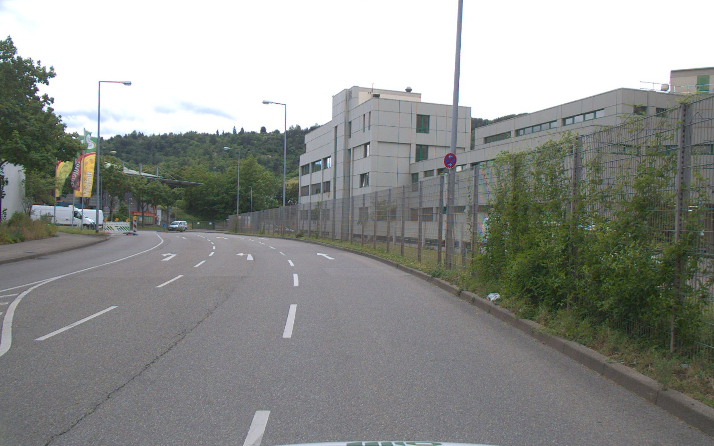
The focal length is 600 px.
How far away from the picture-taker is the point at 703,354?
5659mm

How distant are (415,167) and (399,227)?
50810 millimetres

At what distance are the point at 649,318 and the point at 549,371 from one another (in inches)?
49.6

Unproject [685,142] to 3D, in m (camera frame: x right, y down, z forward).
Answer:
(3.23, -0.74, 6.00)

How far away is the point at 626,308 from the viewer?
22.5 ft

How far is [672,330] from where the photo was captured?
6.15m

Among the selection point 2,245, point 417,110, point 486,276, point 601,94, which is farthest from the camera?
point 417,110

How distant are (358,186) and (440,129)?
12400 millimetres

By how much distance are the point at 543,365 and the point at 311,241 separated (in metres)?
35.3

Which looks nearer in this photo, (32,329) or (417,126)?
(32,329)

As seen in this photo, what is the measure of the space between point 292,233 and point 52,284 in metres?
35.3

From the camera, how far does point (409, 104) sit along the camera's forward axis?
73698 mm

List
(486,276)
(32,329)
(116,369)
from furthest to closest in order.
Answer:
(486,276)
(32,329)
(116,369)

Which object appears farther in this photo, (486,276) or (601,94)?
(601,94)

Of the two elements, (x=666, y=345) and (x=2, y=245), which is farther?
(x=2, y=245)

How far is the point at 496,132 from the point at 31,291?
56.6 meters

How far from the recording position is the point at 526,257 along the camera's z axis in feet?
30.8

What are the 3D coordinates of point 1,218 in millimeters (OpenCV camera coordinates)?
(-19567, -55, 32490)

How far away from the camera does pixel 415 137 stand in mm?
73947

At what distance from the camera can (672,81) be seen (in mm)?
52203

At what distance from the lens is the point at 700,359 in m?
5.57

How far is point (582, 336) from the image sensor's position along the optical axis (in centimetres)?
732

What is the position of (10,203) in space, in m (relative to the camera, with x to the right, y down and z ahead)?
(-22.60, -1.00, 38.51)
